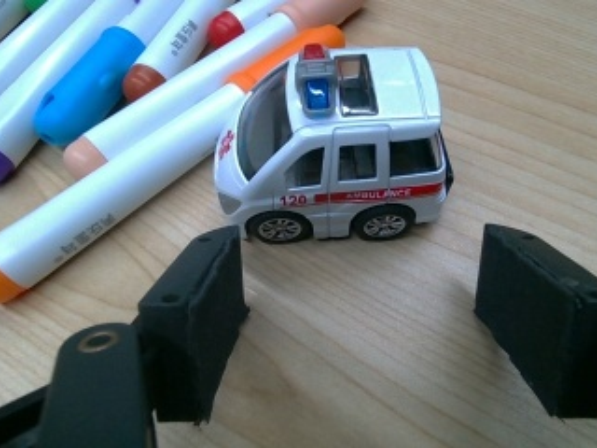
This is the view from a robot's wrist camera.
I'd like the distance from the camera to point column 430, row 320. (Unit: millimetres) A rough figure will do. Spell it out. One hundred five millimetres
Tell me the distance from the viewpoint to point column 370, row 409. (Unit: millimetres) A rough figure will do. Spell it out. Ninety-five millimetres
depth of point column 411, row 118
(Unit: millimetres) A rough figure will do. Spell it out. Eighty-eight millimetres
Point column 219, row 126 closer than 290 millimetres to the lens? Yep
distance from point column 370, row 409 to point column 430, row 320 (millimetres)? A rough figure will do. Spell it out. Twenty-eight millimetres
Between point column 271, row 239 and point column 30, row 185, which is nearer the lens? Point column 271, row 239
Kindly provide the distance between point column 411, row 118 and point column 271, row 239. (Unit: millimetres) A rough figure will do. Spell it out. Fifty-one millimetres
